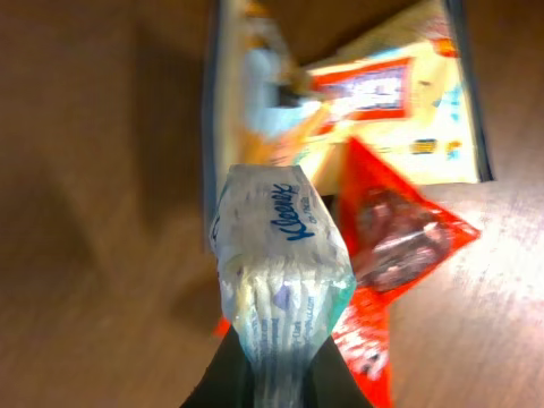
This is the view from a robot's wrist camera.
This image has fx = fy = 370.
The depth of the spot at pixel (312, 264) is 7.3 centimeters.
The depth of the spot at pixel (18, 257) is 23.9 centimeters.
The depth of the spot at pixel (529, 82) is 28.9 centimeters.
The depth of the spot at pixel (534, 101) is 28.9 centimeters.
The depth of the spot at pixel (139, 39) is 25.1 centimeters.
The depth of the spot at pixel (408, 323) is 27.1 centimeters.
